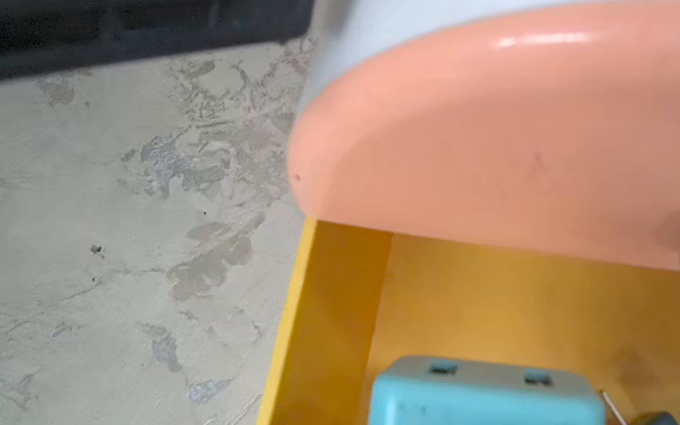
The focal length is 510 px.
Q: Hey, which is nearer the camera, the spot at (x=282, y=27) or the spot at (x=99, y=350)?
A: The spot at (x=282, y=27).
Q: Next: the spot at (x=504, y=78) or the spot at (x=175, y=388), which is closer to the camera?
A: The spot at (x=504, y=78).
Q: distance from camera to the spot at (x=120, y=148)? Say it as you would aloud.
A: Forty-three centimetres.
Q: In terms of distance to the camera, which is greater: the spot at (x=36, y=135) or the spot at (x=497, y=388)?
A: The spot at (x=36, y=135).
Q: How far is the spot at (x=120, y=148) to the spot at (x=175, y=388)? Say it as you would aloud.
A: Seventeen centimetres.
